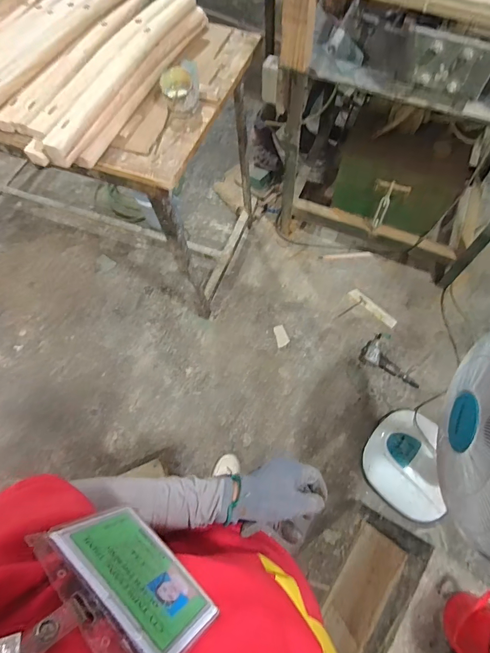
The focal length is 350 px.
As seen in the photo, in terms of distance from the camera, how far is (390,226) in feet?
4.710

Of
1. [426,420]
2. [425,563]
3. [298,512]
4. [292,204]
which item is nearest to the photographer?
[298,512]

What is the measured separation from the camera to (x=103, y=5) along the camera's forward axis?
107.6cm

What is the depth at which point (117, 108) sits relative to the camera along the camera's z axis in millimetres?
878

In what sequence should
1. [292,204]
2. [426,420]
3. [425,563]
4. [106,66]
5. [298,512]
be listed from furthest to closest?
[292,204], [426,420], [106,66], [425,563], [298,512]

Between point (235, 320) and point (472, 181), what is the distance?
4.251ft

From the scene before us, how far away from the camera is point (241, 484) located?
1.315ft

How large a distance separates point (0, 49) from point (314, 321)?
52.47 inches

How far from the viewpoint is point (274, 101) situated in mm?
1119

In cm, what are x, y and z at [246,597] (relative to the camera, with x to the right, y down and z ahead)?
(0.2, 19.0, 24.6)

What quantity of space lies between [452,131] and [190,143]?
37.49 inches

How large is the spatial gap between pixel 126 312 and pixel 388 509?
1.318 m

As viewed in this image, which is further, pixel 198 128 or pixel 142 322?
pixel 142 322

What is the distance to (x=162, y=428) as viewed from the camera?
141.9cm

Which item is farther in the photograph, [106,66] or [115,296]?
[115,296]

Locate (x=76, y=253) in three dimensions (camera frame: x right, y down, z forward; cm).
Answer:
(-80.1, -34.7, 176.7)

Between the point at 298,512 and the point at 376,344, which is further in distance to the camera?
the point at 376,344

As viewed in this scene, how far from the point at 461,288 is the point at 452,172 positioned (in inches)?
20.90

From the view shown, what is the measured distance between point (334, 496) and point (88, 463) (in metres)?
0.927

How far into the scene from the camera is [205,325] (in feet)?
5.179

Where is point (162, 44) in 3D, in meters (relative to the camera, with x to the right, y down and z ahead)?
(-0.210, -0.733, 0.946)

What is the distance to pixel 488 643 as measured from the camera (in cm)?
51.1

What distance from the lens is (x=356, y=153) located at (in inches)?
53.23
